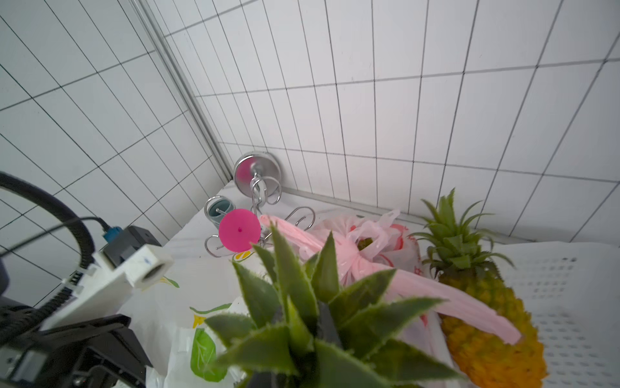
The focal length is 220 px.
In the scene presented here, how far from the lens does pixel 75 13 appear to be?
1.595 ft

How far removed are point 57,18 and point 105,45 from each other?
82 mm

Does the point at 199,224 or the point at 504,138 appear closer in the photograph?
the point at 504,138

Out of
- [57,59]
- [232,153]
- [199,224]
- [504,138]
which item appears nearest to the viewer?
[504,138]

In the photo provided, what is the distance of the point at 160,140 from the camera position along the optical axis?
68.4 cm

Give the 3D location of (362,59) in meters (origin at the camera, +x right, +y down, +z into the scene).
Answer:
(0.111, -0.227, 0.392)

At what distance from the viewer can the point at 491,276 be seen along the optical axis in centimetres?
27.4

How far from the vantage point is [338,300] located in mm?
89

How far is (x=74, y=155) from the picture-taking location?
526 mm

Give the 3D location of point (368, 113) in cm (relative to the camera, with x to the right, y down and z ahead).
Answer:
(13.9, -15.5, 44.7)

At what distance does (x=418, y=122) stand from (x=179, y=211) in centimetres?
77.1

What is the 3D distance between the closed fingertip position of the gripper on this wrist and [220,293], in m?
0.49

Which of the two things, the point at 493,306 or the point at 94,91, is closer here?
the point at 493,306

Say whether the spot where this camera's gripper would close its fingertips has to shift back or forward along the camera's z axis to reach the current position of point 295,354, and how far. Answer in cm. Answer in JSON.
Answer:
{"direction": "back", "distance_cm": 2.4}

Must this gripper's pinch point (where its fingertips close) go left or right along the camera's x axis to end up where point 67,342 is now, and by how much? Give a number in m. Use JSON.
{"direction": "left", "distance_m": 0.168}

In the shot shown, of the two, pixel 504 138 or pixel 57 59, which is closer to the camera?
pixel 504 138

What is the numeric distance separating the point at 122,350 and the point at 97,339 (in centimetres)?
2.2

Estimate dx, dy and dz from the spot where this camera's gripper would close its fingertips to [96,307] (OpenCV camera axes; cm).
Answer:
(-18.0, 4.3, 9.4)

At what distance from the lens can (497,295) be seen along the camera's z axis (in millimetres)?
264

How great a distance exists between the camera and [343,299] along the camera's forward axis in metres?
0.09

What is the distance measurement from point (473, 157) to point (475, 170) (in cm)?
2.6

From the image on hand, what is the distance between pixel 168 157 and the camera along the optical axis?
2.341 feet

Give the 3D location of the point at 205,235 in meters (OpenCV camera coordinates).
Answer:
(-0.300, 0.122, 0.679)

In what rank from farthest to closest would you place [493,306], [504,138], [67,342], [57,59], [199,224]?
[199,224] → [57,59] → [504,138] → [493,306] → [67,342]

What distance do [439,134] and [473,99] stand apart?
73 millimetres

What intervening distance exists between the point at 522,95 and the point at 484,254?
0.22m

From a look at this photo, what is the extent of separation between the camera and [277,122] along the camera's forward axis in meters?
0.60
